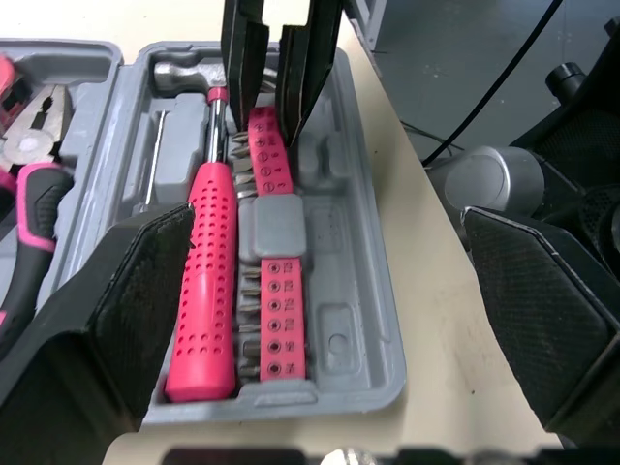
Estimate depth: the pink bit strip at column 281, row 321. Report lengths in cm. 13.7 cm
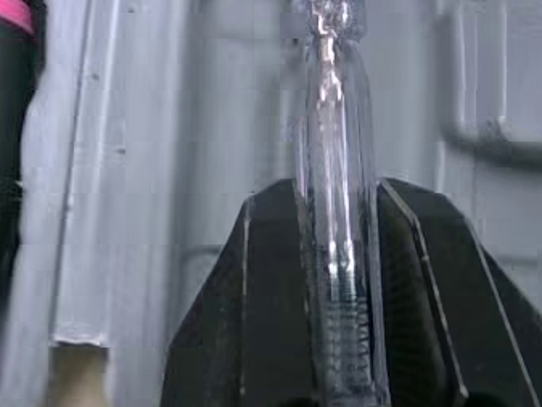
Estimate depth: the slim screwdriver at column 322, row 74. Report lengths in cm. 10.0 cm
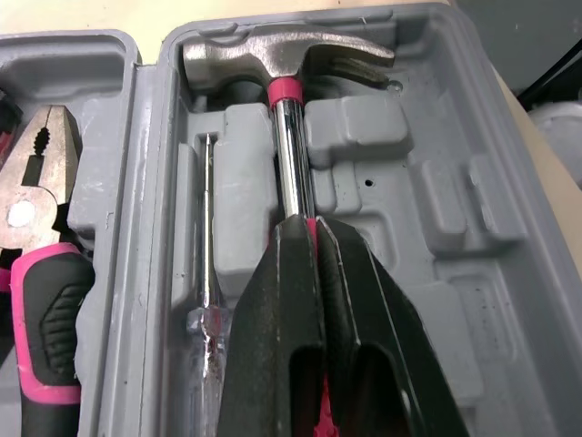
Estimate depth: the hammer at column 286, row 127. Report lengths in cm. 11.8 cm
